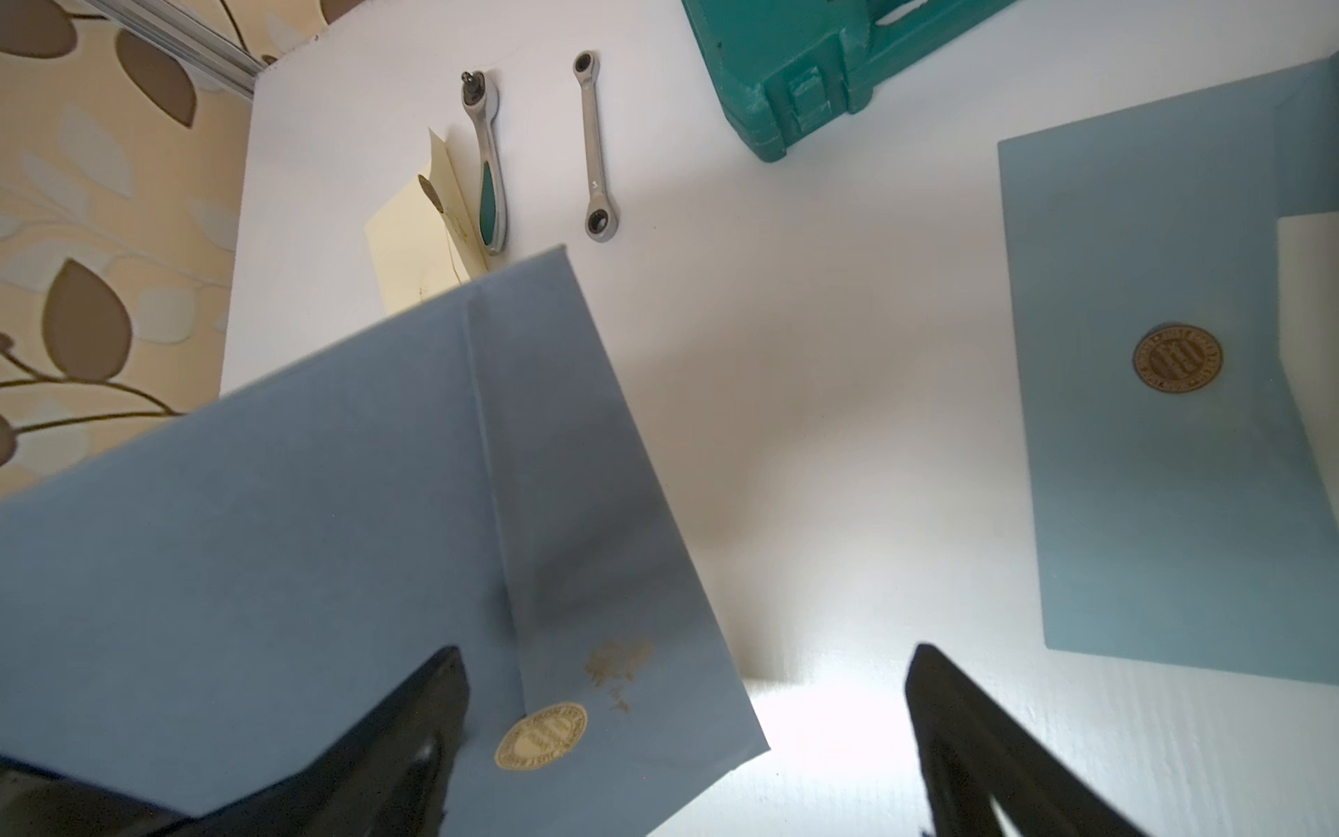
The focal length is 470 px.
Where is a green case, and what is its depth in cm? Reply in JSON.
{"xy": [797, 56], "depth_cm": 23.2}
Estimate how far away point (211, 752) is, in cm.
9.1
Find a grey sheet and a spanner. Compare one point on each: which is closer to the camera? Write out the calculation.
Grey sheet: pixel (1188, 538), depth ≈ 18.7 cm
Spanner: pixel (602, 219), depth ≈ 33.1 cm
Comparison: 18.7 < 33.1
Answer: grey sheet
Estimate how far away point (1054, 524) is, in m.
0.205
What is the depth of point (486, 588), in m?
0.103
